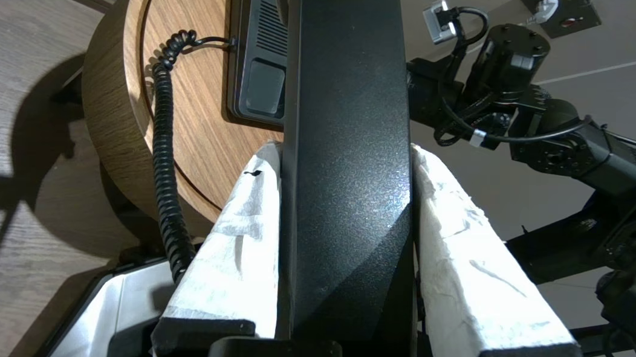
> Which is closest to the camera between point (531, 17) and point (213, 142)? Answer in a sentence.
Depth-wise, of point (531, 17) and point (213, 142), the nearer is point (213, 142).
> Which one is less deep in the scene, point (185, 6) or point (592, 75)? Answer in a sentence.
Checking point (185, 6) against point (592, 75), the one with less depth is point (185, 6).
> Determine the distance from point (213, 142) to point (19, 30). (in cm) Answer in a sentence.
The distance separating point (213, 142) and point (19, 30) is roughly 62.1 centimetres.
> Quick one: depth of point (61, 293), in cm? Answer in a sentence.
The z-distance from the camera to point (61, 293) is 82.5 centimetres.
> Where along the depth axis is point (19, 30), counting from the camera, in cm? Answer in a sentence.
The camera's distance to point (19, 30) comes out to 74.6 centimetres.
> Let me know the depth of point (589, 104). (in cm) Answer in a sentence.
Seen from the camera, point (589, 104) lies at a depth of 86.5 centimetres.
